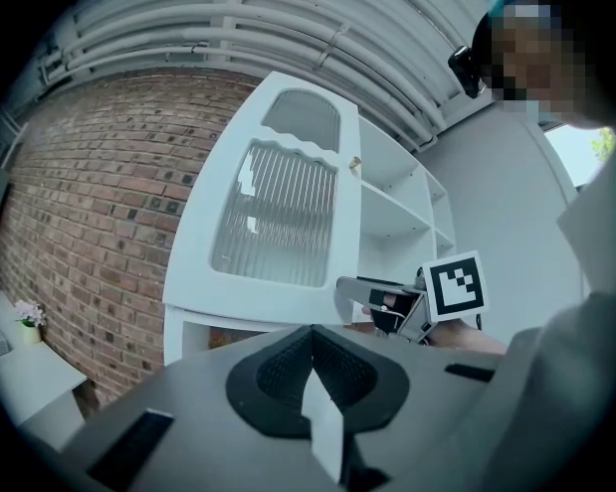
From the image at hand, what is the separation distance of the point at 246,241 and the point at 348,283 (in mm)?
169

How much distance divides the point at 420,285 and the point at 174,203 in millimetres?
682

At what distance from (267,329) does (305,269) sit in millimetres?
110

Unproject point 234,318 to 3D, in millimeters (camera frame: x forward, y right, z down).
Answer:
(187, -104, 102)

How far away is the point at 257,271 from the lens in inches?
8.53

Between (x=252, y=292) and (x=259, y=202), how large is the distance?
0.142 meters

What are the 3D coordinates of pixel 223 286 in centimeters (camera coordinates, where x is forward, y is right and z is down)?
(18.5, -11.5, 5.6)

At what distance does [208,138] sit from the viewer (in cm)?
47.8

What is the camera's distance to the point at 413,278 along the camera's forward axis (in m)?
0.488

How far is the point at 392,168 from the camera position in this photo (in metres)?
0.592

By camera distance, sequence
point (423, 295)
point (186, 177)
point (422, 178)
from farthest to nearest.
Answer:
point (422, 178), point (186, 177), point (423, 295)

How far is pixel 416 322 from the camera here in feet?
0.478

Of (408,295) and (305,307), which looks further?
(305,307)

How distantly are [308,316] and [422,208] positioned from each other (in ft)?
1.959

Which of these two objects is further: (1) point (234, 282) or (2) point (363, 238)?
(2) point (363, 238)

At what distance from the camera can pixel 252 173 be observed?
0.233m

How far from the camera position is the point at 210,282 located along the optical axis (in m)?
0.179

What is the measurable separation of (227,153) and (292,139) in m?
0.126

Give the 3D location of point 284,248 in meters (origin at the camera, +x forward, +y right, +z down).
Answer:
(0.238, -0.038, 0.005)

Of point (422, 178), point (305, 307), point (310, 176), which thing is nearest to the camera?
point (305, 307)

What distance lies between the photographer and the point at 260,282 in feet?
0.674

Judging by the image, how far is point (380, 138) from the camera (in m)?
0.468

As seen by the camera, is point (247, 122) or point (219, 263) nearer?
point (219, 263)
